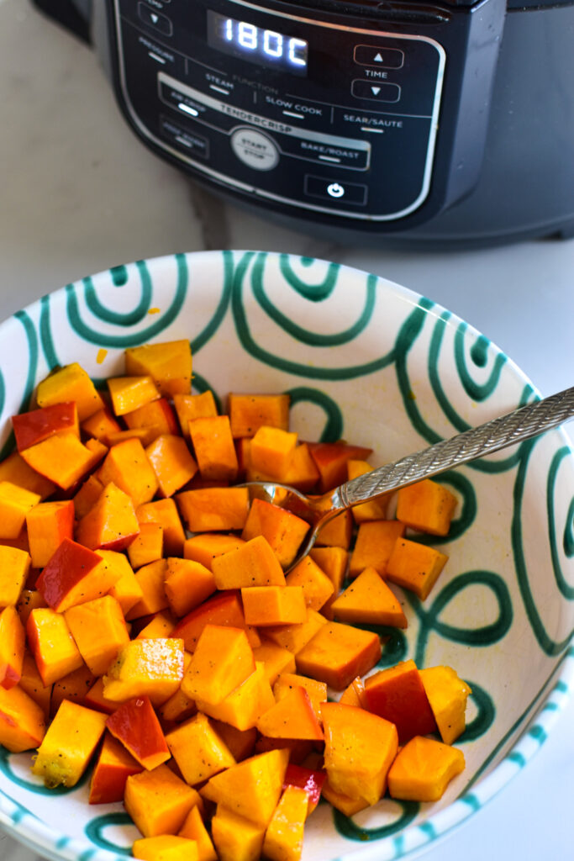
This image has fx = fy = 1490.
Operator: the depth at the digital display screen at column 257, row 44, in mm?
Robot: 605 mm
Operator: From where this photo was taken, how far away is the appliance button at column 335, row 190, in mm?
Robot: 647 mm
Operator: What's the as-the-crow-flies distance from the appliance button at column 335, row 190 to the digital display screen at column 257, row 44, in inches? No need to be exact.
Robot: 3 in
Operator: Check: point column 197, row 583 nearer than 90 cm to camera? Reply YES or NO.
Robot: YES
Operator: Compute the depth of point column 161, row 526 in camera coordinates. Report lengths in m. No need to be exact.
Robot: 0.62 m
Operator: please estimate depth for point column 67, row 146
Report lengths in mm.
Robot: 762 mm
